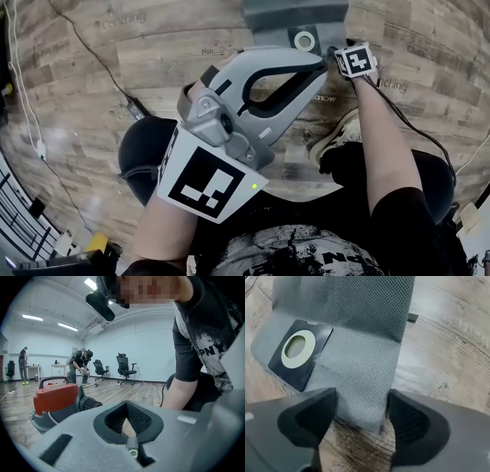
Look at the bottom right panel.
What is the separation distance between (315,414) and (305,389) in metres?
0.09

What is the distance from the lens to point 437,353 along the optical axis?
0.445 feet

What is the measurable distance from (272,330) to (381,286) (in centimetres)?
24.5

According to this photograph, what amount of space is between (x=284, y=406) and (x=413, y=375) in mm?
144

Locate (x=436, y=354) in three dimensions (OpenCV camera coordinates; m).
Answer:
(0.104, -0.023, 0.136)

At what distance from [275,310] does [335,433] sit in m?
0.31

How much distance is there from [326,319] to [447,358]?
0.21 meters

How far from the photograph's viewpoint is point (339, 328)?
0.477ft

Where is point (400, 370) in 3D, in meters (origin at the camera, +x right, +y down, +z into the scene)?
(0.045, -0.004, 0.139)

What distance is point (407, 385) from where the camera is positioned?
0.14 meters

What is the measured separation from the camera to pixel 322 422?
0.09 m

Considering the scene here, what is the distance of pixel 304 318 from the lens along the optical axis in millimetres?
160

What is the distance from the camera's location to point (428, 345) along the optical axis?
13.7cm

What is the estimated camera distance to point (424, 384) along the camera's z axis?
0.14m

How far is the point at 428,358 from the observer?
137mm

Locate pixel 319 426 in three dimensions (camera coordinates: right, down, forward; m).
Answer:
(-0.043, 0.050, 0.088)

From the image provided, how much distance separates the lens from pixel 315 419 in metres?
0.08
